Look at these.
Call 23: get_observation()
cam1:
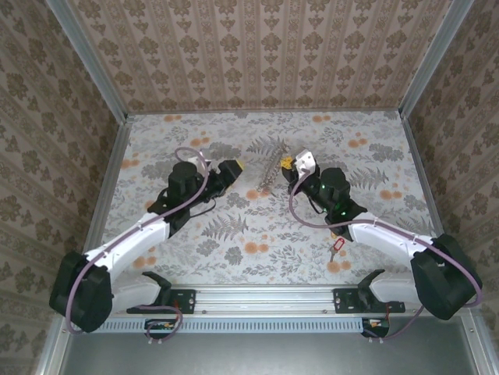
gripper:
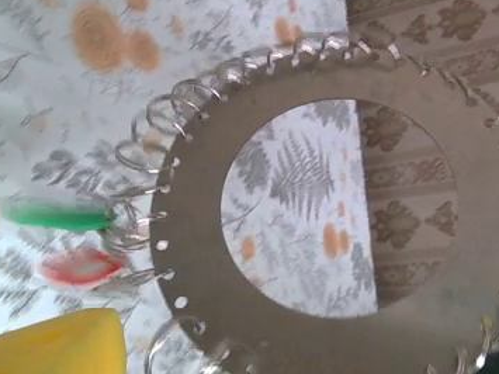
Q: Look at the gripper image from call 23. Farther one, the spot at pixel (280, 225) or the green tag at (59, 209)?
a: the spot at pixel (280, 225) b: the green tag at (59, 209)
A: a
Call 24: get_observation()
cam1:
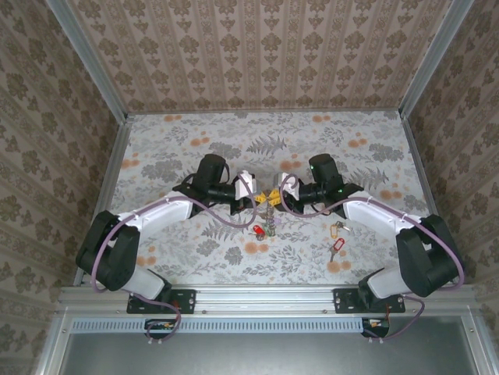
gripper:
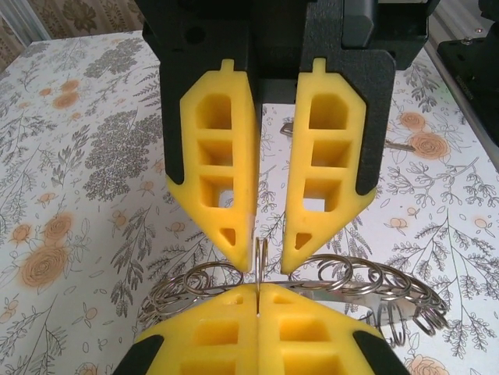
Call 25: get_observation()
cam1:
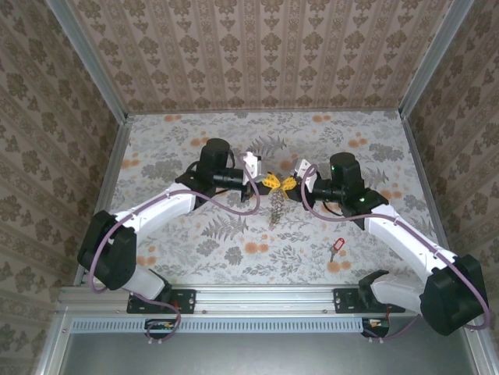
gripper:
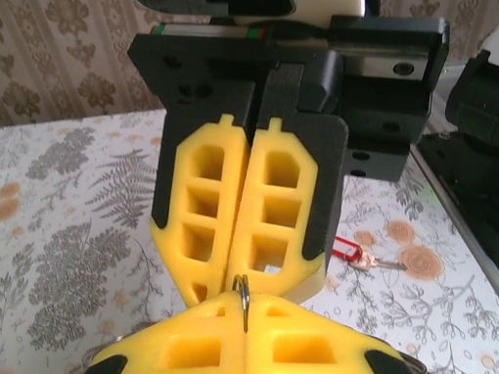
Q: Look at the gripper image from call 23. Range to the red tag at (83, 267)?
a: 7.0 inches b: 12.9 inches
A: b
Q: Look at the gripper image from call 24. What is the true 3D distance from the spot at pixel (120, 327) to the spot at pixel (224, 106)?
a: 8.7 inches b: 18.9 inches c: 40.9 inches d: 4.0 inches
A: a
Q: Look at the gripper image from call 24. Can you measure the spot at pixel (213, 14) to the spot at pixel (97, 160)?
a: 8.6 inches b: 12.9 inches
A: b
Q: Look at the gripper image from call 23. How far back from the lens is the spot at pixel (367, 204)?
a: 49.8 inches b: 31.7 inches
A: b
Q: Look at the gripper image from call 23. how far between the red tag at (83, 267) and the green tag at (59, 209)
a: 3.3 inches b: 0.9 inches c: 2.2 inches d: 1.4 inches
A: d
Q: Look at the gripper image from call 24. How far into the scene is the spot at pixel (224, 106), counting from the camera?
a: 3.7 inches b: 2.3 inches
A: a
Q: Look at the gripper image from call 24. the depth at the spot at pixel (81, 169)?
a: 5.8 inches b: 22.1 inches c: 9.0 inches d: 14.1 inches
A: d
